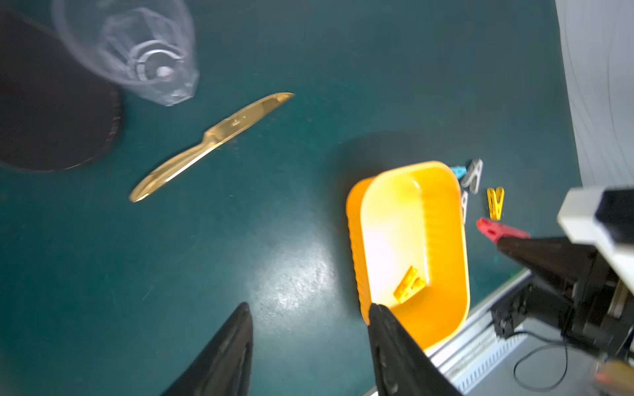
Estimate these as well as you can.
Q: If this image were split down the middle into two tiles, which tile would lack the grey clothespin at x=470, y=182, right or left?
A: left
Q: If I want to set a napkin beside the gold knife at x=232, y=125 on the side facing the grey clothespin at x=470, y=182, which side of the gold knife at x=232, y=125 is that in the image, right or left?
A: right
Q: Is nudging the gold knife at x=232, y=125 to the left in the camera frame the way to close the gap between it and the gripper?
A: no
